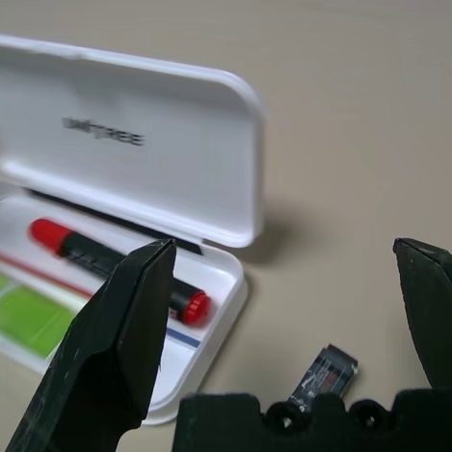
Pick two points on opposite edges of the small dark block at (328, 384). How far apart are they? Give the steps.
Physical size ≈ 1.6 cm
Edge pixels: (308, 370), (342, 394)
Size in the image = √((342 - 308)² + (394 - 370)²) = 42 px
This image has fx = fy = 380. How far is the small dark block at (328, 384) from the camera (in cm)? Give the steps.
Distance = focal length · physical size / size in the image = 380 · 1.6 / 42 = 14.5 cm
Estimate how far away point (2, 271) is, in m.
0.205
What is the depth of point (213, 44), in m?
0.396
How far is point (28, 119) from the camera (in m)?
0.219
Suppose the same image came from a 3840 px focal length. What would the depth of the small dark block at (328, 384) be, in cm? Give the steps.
Distance = focal length · physical size / size in the image = 3840 · 1.6 / 42 = 146.3 cm
